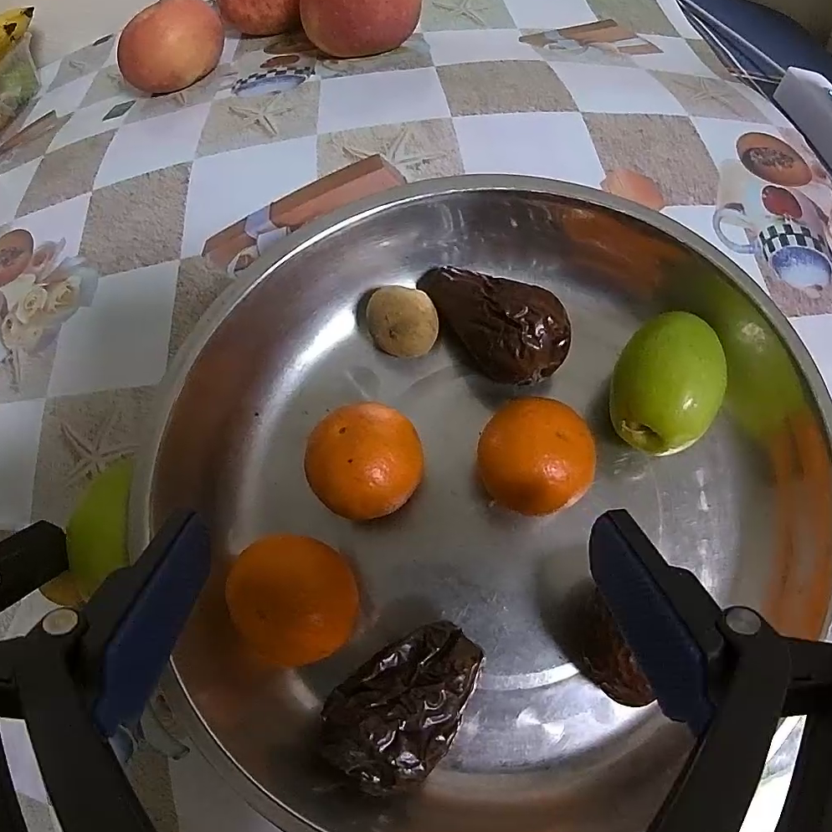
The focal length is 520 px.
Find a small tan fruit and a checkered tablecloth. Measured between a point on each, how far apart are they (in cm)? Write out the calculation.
Small tan fruit: pixel (401, 320), depth ~ 17.0 cm
Checkered tablecloth: pixel (7, 236), depth ~ 23.3 cm
Gap in the image plane ~ 24.3 cm
Depth gap = 23.3 - 17.0 = 6.3 cm
Straight-line distance = sqrt(gap in the image plane**2 + depth gap**2) = sqrt(24.3**2 + 6.3**2) = 25.1 cm
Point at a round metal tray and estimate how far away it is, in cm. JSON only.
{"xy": [809, 386], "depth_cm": 13.2}
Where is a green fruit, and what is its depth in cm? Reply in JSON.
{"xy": [666, 381], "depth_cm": 13.6}
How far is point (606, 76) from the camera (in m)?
0.235
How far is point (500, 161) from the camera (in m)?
0.210
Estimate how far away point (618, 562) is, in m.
0.093
